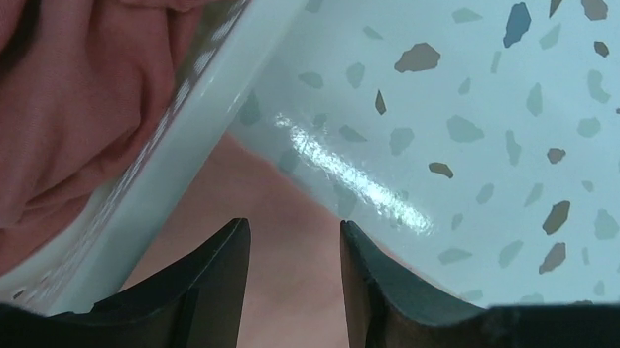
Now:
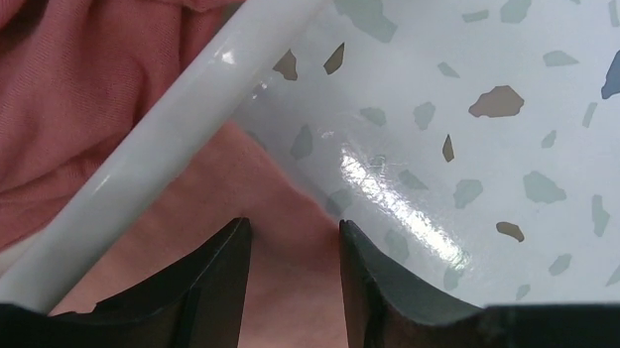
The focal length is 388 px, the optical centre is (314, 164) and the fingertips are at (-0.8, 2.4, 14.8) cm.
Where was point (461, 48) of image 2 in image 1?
[382, 12]
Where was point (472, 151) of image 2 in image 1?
[401, 103]
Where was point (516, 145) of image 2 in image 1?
[437, 94]
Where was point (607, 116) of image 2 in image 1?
[510, 62]
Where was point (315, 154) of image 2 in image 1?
[263, 118]
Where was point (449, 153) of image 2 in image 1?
[381, 106]
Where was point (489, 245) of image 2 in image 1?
[424, 184]
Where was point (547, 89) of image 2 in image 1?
[458, 43]
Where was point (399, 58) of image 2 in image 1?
[328, 25]
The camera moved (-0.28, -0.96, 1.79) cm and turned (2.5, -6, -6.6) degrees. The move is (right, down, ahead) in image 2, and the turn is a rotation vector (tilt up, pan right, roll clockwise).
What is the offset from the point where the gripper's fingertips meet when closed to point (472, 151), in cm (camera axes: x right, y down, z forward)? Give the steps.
Match in image 1: (401, 103)
Lens distortion: small
Corrected for the turn = (401, 103) rotated by (-2.5, 6, 6.6) degrees = (450, 132)
Disparity in x = 450 - 472 = -22 px
Pixels from centre = 450 - 314 = 136 px
Depth = (focal length × move right - pixels from centre × move ahead) / disparity = (388 × (-0.28) - 136 × 1.79) / (-22) = (-108.64 - 243.44) / (-22) = -352.08 / (-22) = 16.0 cm
Right of the camera = (x - centre x) × depth / focal length = (472 - 314) × 16.0 / 388 = 6.5 cm
Down from the camera = (y - centre y) × depth / focal length = (151 - 164) × 16.0 / 388 = -0.5 cm
From the fingertips = (right, down, depth) - fingertips = (6.5, -0.5, 16.0) - (-0.8, 2.4, 14.8) = (7.3, -2.9, 1.2) cm
Would the fingertips close on that exact spot? no
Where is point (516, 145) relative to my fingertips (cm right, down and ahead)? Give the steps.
Match in image 1: (437, 94)
Lens distortion: small
Corrected for the turn = (437, 94) rotated by (-2.5, 6, 6.6) degrees = (489, 126)
Disparity in x = 489 - 516 = -27 px
Pixels from centre = 489 - 314 = 175 px
Depth = (focal length × move right - pixels from centre × move ahead) / disparity = (388 × (-0.28) - 175 × 1.79) / (-27) = (-108.64 - 313.25) / (-27) = -421.89 / (-27) = 15.6 cm
Right of the camera = (x - centre x) × depth / focal length = (516 - 314) × 15.6 / 388 = 8.1 cm
Down from the camera = (y - centre y) × depth / focal length = (145 - 164) × 15.6 / 388 = -0.8 cm
From the fingertips = (right, down, depth) - fingertips = (8.1, -0.8, 15.6) - (-0.8, 2.4, 14.8) = (8.9, -3.2, 0.8) cm
Would the fingertips close on that exact spot? no
